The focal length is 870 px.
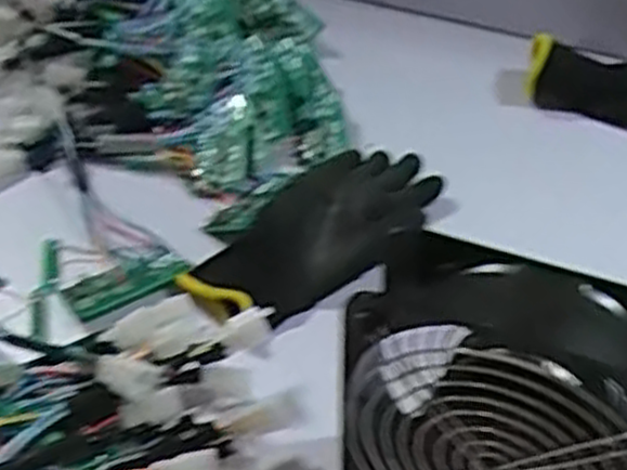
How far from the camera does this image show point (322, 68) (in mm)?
743

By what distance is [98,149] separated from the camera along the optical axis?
0.698 metres

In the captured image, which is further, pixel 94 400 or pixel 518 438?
pixel 94 400

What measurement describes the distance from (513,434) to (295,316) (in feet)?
0.729

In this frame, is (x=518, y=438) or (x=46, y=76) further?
(x=46, y=76)

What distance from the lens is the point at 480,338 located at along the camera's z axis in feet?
1.135

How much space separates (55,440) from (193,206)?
0.838 feet

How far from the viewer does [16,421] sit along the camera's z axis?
17.30 inches

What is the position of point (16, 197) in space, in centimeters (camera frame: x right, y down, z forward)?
(-23.2, -2.9, 68.0)

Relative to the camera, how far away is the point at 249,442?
0.452 metres

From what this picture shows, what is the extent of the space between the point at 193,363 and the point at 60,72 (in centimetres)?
38.6

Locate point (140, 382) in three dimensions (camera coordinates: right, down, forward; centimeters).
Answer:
(-8.8, 7.5, 44.1)

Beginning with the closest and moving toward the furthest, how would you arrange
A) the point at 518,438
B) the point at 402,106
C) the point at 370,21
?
the point at 518,438 < the point at 402,106 < the point at 370,21

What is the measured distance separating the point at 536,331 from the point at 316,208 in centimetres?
27.9

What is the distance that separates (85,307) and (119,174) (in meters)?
0.181

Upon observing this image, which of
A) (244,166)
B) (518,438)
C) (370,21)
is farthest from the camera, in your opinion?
(370,21)

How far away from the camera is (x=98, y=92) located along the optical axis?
2.404 feet

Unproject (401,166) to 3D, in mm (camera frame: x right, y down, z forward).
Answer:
(66, -52, 652)

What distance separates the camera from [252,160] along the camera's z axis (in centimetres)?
66.4

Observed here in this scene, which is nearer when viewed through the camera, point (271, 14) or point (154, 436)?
point (154, 436)

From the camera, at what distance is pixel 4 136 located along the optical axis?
0.705 meters

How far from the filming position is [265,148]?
2.208ft

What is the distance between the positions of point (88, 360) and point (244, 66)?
0.334 meters
